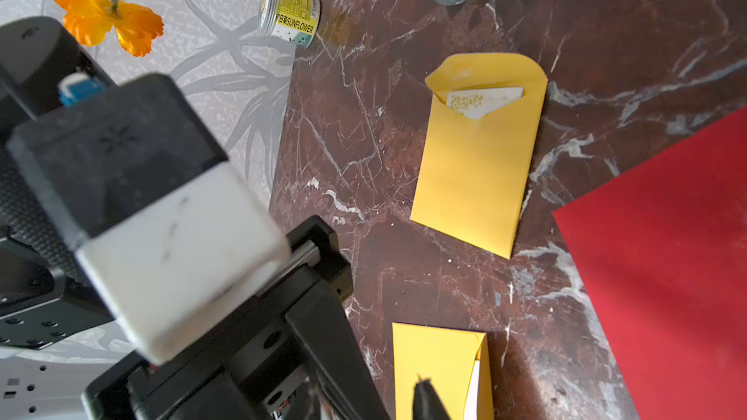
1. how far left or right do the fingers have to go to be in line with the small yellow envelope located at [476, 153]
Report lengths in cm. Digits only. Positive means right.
8.4
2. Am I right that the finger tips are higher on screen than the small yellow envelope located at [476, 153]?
no
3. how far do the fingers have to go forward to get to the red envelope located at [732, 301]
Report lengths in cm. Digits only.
4.8
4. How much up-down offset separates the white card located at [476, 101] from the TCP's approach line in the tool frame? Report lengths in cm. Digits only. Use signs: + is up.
2.8
